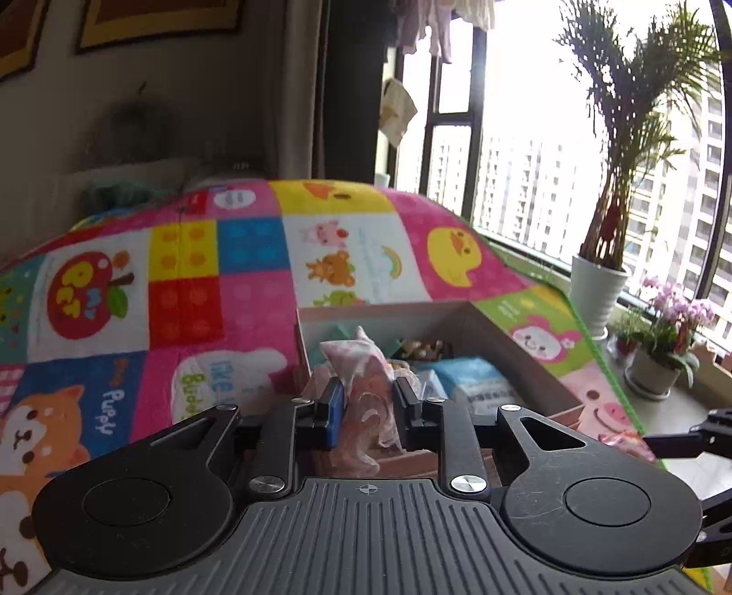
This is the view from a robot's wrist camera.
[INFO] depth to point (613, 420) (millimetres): 287
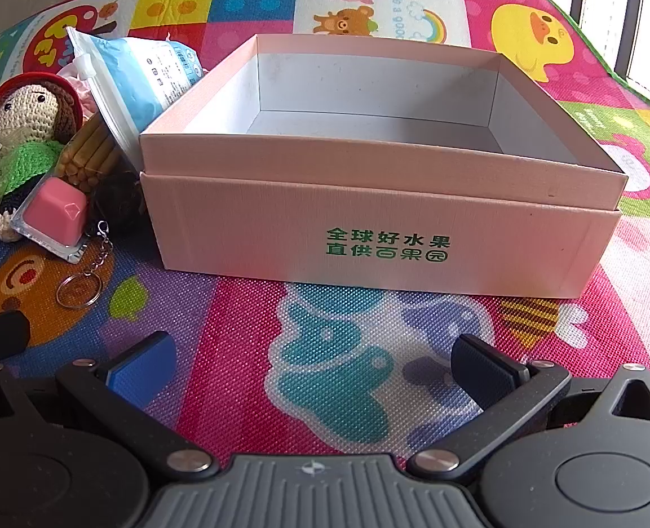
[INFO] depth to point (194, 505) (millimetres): 48
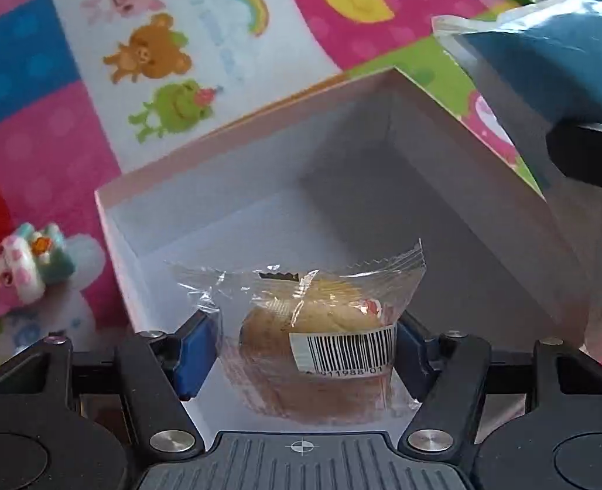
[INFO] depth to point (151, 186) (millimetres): 225
